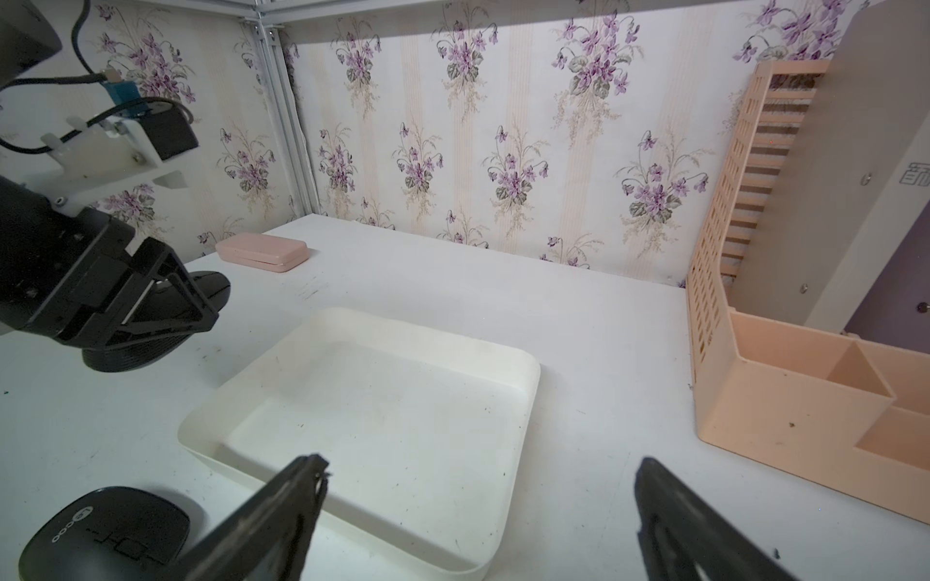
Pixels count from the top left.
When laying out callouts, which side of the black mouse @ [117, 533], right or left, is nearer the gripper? right
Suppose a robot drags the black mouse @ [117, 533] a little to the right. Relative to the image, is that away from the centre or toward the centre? toward the centre
